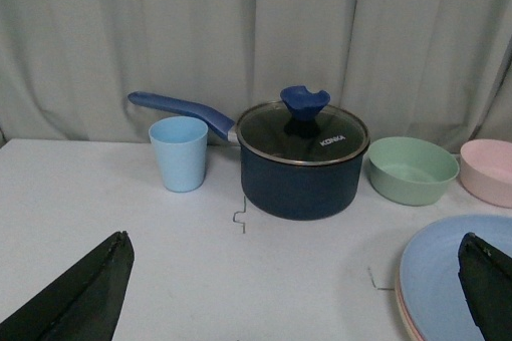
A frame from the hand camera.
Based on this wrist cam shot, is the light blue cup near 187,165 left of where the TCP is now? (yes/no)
yes
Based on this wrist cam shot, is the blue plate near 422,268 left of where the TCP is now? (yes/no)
no
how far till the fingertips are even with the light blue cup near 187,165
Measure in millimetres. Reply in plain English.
To be level with the light blue cup near 187,165, the gripper must still advance 367 millimetres.
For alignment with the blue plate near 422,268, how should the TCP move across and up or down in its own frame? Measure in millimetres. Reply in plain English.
In the gripper frame, pointing the fingers straight at the blue plate near 422,268 calls for a shift of 168 millimetres to the right and 239 millimetres down.
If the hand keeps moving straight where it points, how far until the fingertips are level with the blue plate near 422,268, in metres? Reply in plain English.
Ignoring sideways offset, the blue plate near 422,268 is ahead of the fingertips along the approach axis by 0.217 metres.
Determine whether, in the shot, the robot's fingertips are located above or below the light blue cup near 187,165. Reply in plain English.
The robot's fingertips appear below the light blue cup near 187,165 in the shot.
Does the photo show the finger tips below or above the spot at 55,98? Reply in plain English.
In the photo, the finger tips are below the spot at 55,98.
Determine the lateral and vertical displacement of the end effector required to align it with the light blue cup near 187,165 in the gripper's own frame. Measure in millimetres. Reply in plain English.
The alignment correction needed for the light blue cup near 187,165 in the gripper's frame is 91 millimetres to the left and 209 millimetres down.
